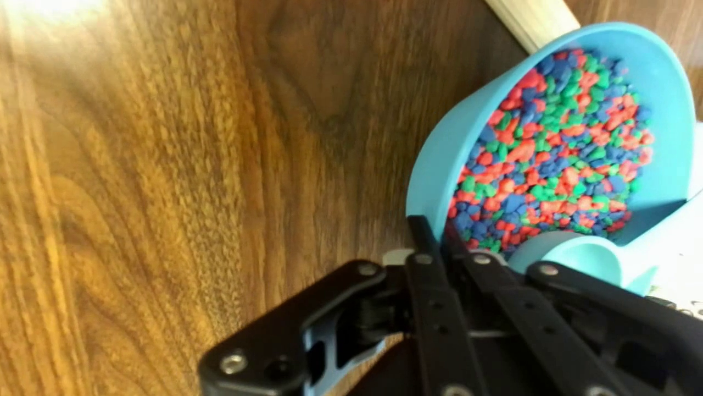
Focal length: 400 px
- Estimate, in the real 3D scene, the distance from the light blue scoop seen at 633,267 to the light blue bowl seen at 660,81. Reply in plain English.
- My estimate is 9.3 cm.
